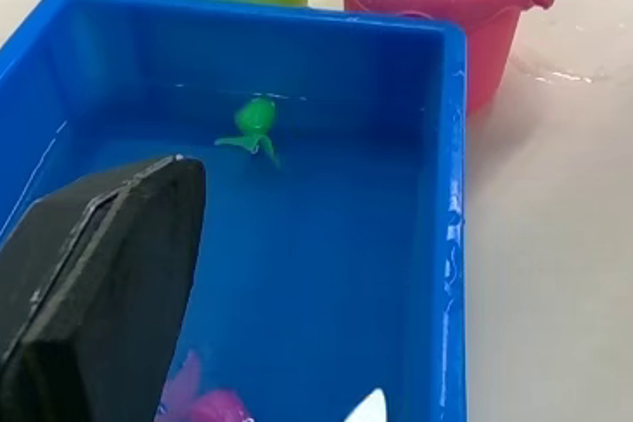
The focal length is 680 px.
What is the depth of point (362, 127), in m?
0.337
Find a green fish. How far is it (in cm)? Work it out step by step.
Location: (255, 120)
Edge pixels: (247, 151), (265, 97)
Size in pixels = √((265 − 247)² + (151 − 97)²) = 57 px
Actual size ≈ 2.9 cm
Depth = focal length × actual size / size in pixels = 680 × 2.9 / 57 = 34.6 cm
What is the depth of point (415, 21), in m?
0.313
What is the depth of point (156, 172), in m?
0.084
